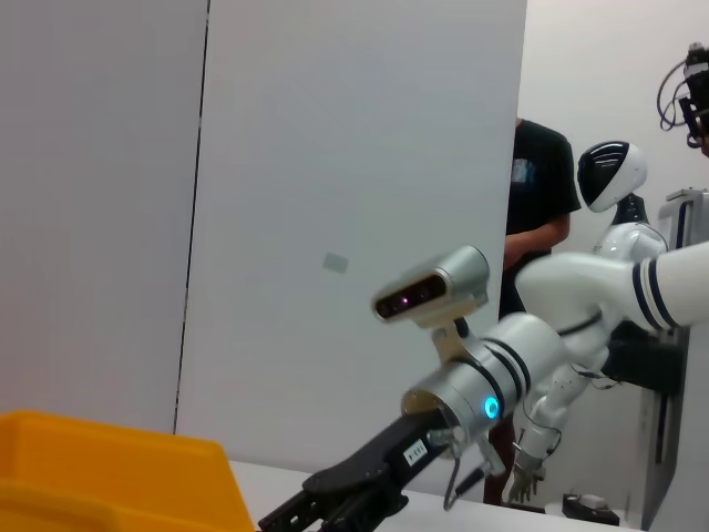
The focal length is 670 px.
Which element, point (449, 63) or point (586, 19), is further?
point (586, 19)

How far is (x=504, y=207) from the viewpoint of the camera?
80.0cm

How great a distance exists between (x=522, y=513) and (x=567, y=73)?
2342 millimetres

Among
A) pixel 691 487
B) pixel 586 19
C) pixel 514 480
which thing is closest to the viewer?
pixel 691 487

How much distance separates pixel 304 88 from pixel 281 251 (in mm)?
207

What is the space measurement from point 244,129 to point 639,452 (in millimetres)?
1645

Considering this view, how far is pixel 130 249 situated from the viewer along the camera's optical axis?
0.757 m

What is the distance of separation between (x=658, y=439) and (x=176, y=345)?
1.537 m

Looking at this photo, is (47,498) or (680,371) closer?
(47,498)

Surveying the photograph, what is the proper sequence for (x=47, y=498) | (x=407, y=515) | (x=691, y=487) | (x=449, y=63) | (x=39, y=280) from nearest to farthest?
(x=47, y=498)
(x=39, y=280)
(x=407, y=515)
(x=449, y=63)
(x=691, y=487)

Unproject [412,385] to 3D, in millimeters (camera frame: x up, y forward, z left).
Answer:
(-142, 824, -80)

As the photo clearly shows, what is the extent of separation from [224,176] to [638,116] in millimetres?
2264

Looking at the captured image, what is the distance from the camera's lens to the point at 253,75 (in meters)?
0.866

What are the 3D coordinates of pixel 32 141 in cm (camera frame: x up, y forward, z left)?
(11.2, 59.6, 27.5)

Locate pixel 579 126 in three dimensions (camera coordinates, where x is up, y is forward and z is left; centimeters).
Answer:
(57.2, 272.8, -93.5)

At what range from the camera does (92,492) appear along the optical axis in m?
0.536

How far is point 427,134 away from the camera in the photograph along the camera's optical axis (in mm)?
819

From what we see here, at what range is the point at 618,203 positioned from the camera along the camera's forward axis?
6.523 feet

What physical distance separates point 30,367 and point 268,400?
0.318 meters

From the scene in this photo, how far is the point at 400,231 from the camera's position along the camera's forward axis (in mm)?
826

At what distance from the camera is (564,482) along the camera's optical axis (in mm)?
2277

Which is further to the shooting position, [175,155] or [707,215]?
[707,215]

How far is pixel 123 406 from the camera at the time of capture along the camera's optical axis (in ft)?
2.535
